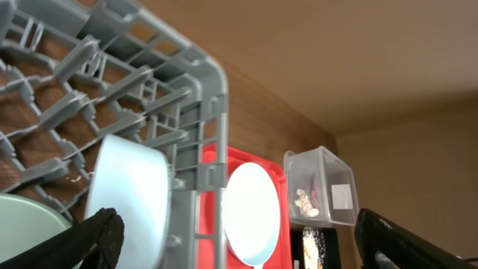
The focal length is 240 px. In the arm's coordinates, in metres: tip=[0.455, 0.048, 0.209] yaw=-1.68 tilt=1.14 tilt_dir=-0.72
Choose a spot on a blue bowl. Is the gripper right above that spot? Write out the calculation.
Blue bowl: at (128, 202)
Going straight down, the gripper lands at: (54, 225)
Gap right in the image: about 0.002 m
Gap up in the image: about 0.014 m
Image right, in the arm's axes = (cos(yaw), sin(yaw)) = (cos(-1.68), sin(-1.68)) = (-0.109, -0.994)
Image up, in the arm's axes = (-sin(yaw), cos(yaw)) = (0.994, -0.109)
Move = gap right * image right + gap up * image up = 0.002 * (-0.109, -0.994) + 0.014 * (0.994, -0.109) = (0.014, -0.004) m
Goal = tip + move = (0.455, 0.048) + (0.014, -0.004) = (0.469, 0.044) m
Distance to move = sqrt(0.014^2 + (-0.004)^2) = 0.015 m
Lined up (within 0.02 m)? 0.015 < 0.02, so yes
